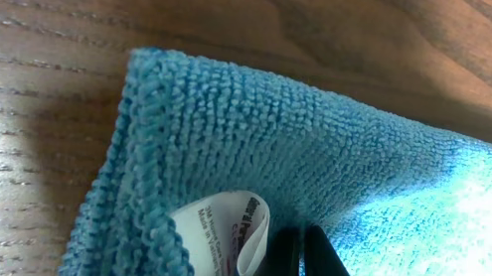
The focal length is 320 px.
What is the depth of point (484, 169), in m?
0.116
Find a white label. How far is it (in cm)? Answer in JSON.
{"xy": [224, 220], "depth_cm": 7.5}
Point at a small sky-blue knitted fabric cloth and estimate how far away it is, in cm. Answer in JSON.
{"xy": [462, 224], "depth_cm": 12.5}
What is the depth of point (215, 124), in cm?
6.8
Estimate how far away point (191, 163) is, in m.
0.069
